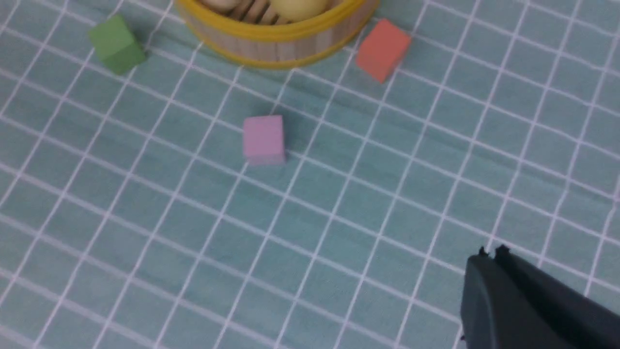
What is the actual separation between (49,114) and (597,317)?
508 mm

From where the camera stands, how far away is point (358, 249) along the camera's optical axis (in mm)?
400

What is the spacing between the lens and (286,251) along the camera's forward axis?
40.1cm

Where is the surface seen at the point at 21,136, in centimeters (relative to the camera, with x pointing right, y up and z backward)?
(-30.6, 4.7, -45.2)

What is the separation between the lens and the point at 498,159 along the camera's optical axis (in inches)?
16.35

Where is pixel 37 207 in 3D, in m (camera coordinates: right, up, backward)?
(-0.277, -0.025, -0.433)

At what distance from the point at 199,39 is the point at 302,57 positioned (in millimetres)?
115

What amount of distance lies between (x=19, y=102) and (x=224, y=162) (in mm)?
233

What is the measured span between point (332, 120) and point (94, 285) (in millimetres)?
271

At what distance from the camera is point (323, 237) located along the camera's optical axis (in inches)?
15.89

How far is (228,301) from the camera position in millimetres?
396

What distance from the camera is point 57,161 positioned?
1.448ft

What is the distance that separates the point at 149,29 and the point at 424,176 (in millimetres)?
322

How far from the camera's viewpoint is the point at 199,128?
440 mm

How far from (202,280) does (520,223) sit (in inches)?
11.61

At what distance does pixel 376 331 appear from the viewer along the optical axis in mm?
382

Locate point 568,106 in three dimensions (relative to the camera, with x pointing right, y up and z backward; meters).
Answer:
(0.234, 0.071, -0.414)

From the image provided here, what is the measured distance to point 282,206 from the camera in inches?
16.22
